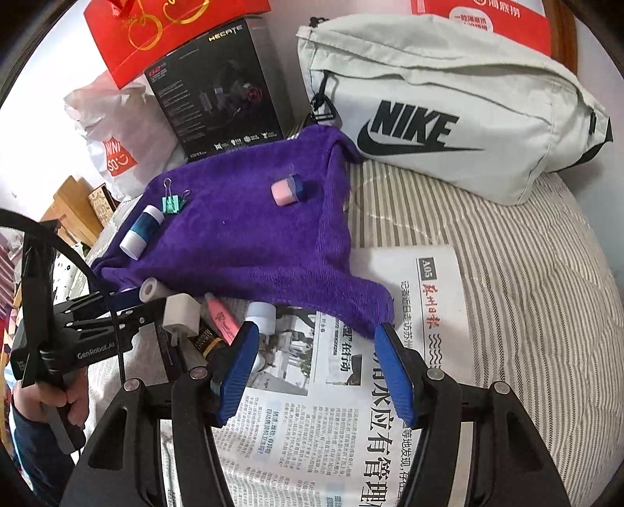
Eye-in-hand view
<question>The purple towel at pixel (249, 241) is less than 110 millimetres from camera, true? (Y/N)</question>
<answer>N</answer>
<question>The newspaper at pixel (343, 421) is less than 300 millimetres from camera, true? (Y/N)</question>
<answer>Y</answer>
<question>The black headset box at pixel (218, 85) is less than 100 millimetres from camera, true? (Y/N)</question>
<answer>N</answer>
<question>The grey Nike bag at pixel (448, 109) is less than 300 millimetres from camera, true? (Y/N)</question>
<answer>Y</answer>
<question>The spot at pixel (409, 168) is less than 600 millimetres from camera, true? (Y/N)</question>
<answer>Y</answer>
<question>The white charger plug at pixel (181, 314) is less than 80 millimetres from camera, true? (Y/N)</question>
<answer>N</answer>
